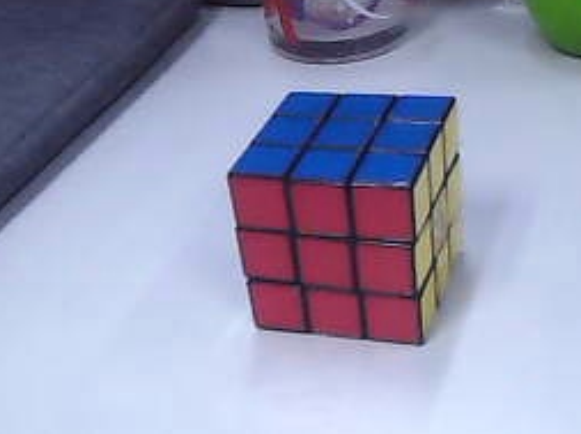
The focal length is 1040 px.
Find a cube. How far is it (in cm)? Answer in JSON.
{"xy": [347, 184], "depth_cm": 30.1}
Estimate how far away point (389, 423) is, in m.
0.303
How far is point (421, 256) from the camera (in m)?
0.315
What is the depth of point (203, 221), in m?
0.405
